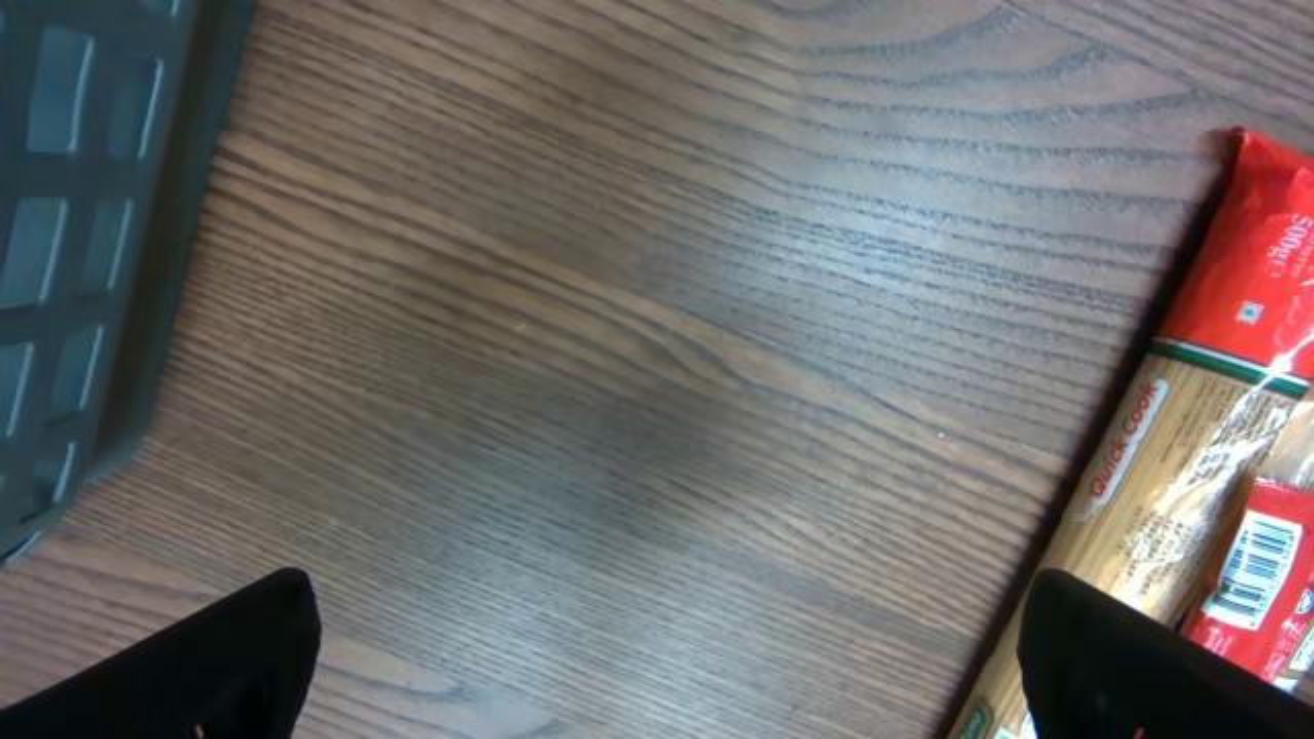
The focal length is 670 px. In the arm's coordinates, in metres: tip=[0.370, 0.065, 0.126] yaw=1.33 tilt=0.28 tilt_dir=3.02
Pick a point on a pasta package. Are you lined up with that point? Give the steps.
Pasta package: at (1224, 372)
Going straight down, the gripper lands at: (671, 402)
Gap right in the picture ≈ 0.163 m
Gap up in the picture ≈ 0.017 m
Picture right, in the arm's axes = (cos(yaw), sin(yaw)) = (cos(1.33), sin(1.33)) = (0.238, 0.971)
Picture up, in the arm's axes = (-sin(yaw), cos(yaw)) = (-0.971, 0.238)
Move = gap right * picture right + gap up * picture up = 0.163 * (0.238, 0.971) + 0.017 * (-0.971, 0.238) = (0.022, 0.162) m
Target = tip + move = (0.370, 0.065) + (0.022, 0.162) = (0.392, 0.227) m
Distance to move = sqrt(0.022^2 + 0.162^2) = 0.163 m
Lined up (within 0.02 m)? 0.163 >= 0.02, so no
